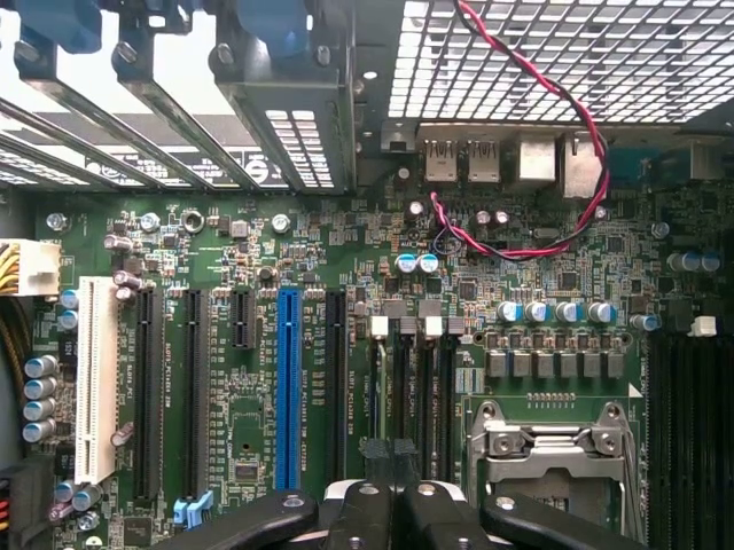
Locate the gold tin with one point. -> No gold tin in view
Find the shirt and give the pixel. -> Shirt not visible
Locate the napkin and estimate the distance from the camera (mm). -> Napkin not found
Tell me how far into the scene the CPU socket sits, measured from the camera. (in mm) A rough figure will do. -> ~194mm
